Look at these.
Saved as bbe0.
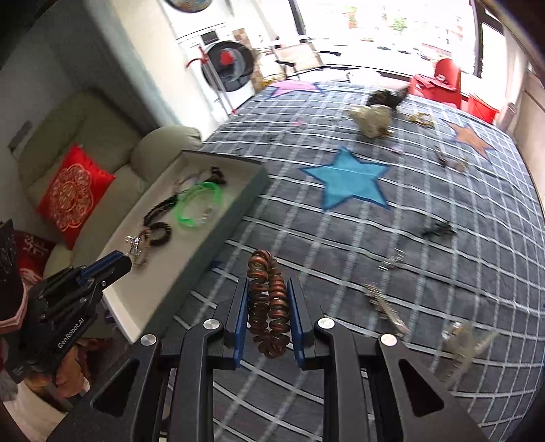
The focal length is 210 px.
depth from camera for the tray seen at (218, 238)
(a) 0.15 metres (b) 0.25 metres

b

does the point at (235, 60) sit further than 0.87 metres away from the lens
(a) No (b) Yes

b

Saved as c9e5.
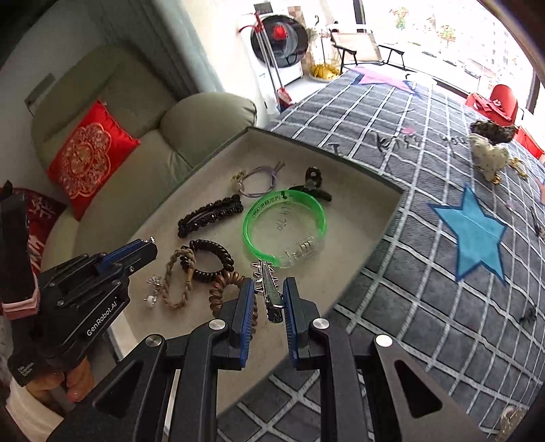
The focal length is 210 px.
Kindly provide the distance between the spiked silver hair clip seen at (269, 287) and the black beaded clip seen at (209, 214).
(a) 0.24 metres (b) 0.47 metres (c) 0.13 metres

c

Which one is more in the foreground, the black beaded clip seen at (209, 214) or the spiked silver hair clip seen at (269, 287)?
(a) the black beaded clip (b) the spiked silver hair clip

b

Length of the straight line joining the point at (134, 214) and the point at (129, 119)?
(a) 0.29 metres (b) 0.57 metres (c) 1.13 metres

b

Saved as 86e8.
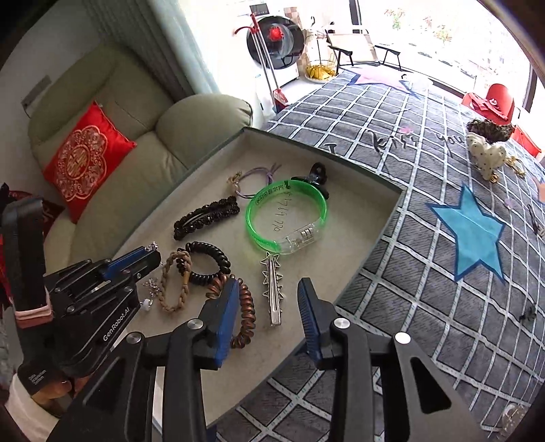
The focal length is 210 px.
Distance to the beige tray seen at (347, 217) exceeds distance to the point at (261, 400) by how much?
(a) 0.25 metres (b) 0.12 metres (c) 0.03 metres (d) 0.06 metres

d

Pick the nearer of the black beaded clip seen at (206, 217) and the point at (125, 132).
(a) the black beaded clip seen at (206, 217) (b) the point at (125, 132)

a

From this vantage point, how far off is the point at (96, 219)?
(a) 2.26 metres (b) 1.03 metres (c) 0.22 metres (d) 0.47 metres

d

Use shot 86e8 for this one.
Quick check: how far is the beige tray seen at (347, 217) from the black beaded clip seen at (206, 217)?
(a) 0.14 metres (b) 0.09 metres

a

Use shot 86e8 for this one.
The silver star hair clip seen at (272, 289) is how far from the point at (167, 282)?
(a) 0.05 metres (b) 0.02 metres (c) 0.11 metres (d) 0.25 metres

c

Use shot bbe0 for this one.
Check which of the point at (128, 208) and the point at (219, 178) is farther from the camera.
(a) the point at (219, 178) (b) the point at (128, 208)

b

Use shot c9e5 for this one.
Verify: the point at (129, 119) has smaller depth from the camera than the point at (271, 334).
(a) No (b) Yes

a

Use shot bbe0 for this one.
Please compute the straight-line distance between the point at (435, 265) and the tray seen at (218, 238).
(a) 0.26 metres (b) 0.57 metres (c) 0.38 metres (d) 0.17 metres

a

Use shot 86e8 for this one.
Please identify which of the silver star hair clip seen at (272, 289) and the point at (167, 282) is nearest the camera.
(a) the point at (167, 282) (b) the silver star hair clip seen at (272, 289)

b

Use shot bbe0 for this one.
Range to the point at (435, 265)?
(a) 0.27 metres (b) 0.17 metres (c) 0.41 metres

b

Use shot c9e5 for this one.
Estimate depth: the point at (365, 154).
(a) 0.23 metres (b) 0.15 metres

a

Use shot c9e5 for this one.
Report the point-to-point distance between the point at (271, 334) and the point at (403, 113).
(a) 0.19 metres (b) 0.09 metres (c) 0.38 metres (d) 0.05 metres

c

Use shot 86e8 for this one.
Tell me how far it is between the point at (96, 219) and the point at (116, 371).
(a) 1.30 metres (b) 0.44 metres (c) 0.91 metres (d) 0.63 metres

d

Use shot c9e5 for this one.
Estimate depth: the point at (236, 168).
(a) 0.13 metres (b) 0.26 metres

b

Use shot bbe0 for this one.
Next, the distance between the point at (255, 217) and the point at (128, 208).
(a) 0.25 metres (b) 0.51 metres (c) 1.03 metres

b

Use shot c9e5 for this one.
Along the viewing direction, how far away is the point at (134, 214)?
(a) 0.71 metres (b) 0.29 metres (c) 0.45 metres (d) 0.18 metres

c

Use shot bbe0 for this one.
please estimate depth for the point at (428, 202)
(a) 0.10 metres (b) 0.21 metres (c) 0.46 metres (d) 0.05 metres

b

